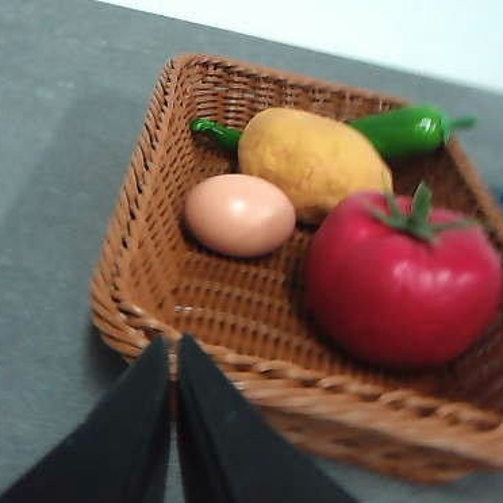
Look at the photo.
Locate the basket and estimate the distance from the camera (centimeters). (176, 300), 29.2 cm
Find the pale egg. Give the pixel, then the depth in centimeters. (240, 217), 30.7 cm
